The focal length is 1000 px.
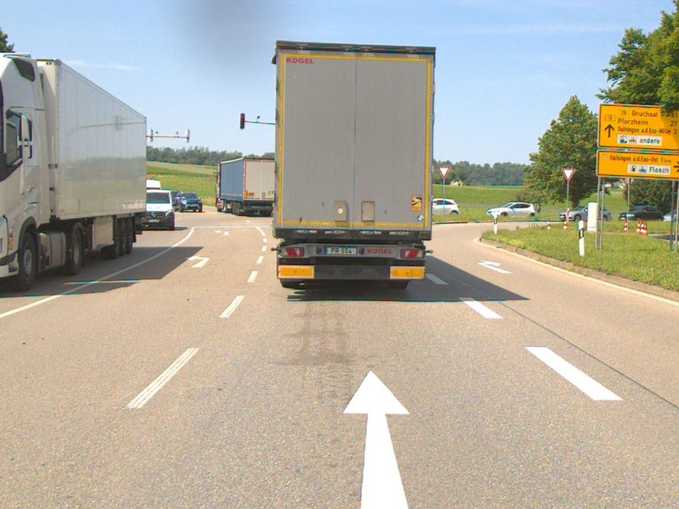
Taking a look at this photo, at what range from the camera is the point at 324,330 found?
12.4 metres

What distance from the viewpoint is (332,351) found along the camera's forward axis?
10.6 m

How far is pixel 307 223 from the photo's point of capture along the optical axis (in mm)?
15596

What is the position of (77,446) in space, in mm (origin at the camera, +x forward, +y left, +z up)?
(6472, 1644, -1152)

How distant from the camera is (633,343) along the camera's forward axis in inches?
453

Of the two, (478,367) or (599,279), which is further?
(599,279)

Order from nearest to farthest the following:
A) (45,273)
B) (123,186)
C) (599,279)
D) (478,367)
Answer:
(478,367), (45,273), (599,279), (123,186)

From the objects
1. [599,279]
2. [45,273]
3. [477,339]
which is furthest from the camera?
[599,279]

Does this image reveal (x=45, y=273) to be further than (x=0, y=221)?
Yes

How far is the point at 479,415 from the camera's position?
24.6 ft

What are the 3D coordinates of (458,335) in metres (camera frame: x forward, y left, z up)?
(12.18, -1.46, -0.94)

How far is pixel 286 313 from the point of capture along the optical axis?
46.8 ft

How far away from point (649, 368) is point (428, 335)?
9.59 ft

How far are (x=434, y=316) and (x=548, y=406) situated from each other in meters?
6.43

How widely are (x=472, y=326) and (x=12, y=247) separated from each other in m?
8.07

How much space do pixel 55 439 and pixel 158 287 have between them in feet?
38.5

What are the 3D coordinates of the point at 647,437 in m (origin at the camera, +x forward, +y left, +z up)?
(6.62, -2.06, -1.17)

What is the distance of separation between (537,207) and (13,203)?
61609 mm

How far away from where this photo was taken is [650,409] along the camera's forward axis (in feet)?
25.1

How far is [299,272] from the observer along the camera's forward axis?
1575 cm

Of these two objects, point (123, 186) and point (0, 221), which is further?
point (123, 186)

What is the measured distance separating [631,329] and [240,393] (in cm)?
633

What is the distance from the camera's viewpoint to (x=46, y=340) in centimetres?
1135
